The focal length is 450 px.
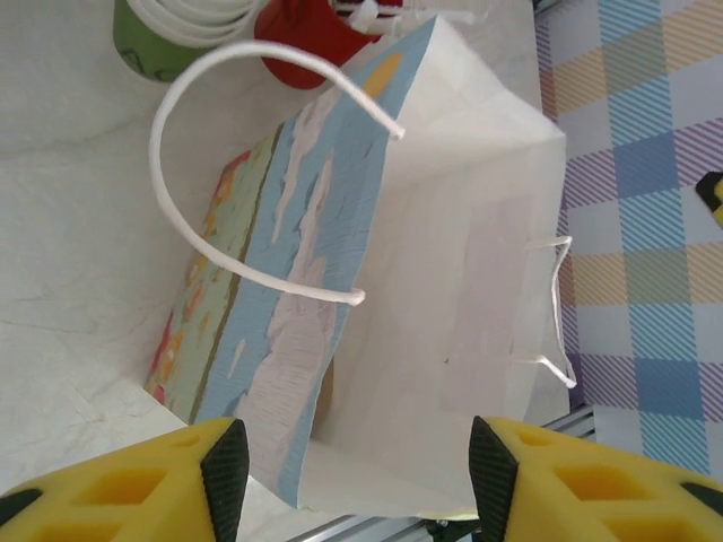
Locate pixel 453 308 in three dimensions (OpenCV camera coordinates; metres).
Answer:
(0.061, 0.023, 0.277)

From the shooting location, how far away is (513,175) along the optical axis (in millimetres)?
271

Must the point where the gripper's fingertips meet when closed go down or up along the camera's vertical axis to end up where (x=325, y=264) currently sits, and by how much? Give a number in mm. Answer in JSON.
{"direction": "up", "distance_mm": 38}

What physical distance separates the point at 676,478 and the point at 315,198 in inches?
7.14

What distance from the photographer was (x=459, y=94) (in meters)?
0.232

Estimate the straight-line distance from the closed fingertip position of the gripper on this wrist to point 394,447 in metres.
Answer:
0.198

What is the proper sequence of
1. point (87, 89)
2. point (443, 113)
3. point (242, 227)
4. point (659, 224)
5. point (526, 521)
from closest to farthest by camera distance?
point (526, 521), point (443, 113), point (242, 227), point (87, 89), point (659, 224)

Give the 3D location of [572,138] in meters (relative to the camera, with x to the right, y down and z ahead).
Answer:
(0.390, -0.241, 0.791)

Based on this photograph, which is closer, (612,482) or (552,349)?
(612,482)

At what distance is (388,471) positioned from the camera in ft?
0.888

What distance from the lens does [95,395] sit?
33.7cm

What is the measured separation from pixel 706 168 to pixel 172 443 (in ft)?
2.634

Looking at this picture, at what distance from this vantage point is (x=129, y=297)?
0.356 meters

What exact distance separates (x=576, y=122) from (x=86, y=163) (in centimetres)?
76.9

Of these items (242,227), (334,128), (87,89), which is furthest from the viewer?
(87,89)

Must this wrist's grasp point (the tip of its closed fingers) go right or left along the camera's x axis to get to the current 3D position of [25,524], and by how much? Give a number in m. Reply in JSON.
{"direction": "left", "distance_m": 0.042}

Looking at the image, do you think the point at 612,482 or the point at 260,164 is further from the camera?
the point at 260,164

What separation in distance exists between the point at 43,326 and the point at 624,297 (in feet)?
2.598

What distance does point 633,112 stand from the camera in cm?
71.1

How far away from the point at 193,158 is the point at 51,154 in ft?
0.351

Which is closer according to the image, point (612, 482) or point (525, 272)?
point (612, 482)

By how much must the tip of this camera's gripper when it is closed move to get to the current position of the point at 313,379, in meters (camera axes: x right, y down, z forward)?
(-0.016, 0.004, 0.069)

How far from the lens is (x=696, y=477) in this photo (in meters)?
0.064

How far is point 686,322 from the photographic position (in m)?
0.665

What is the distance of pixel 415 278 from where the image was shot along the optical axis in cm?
31.3

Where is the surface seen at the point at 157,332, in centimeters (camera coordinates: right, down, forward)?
(-16.4, 5.0, 36.7)

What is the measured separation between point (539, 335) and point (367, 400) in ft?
0.422
